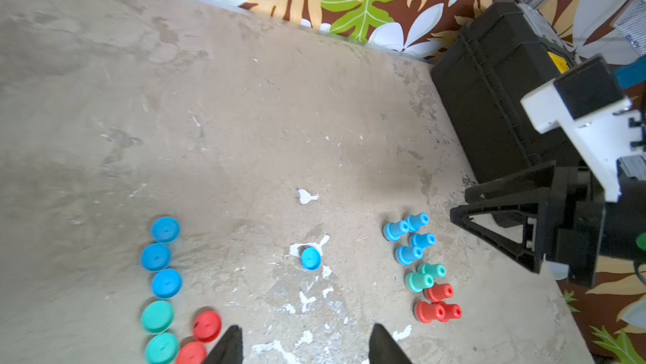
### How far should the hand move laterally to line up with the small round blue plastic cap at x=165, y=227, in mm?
148 mm to the left

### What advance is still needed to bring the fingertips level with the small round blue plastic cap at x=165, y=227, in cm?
15.1 cm

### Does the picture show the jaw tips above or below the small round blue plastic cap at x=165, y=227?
below

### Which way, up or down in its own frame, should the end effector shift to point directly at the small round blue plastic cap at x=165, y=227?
down

